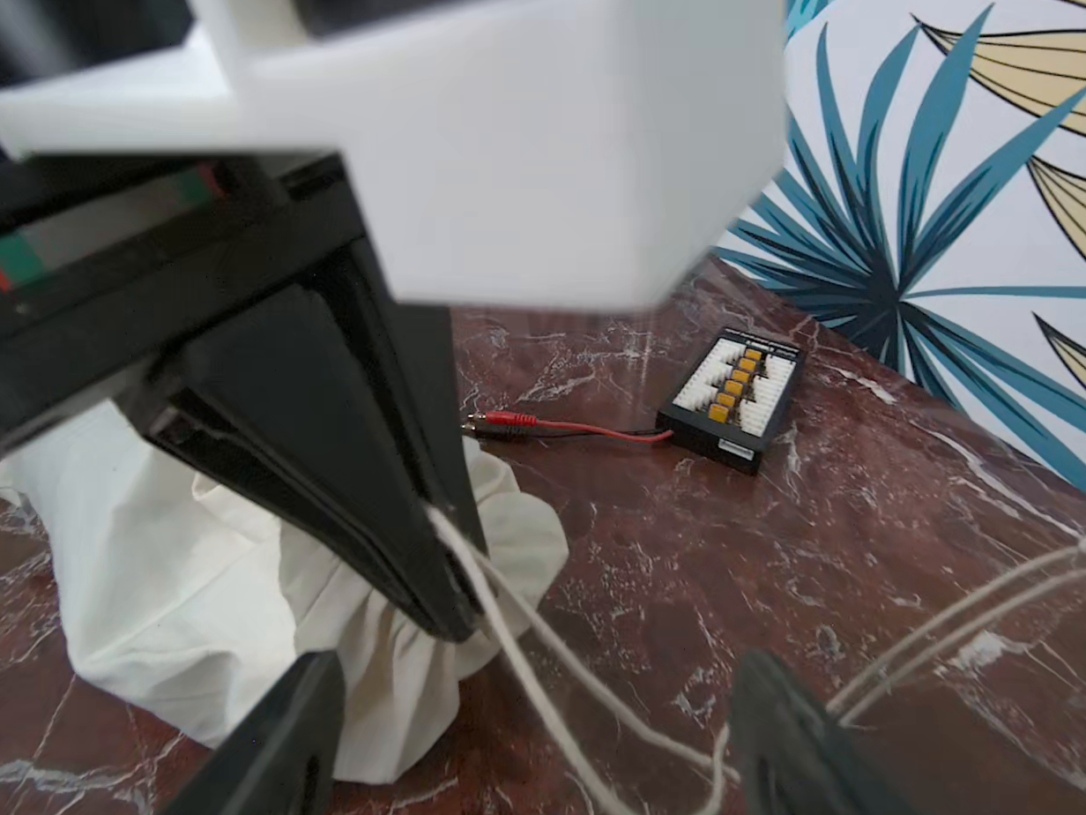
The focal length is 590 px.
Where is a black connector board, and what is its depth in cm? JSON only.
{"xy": [727, 407], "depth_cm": 38.4}
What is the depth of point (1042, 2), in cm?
36.2
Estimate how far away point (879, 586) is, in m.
0.298
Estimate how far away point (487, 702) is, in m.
0.240
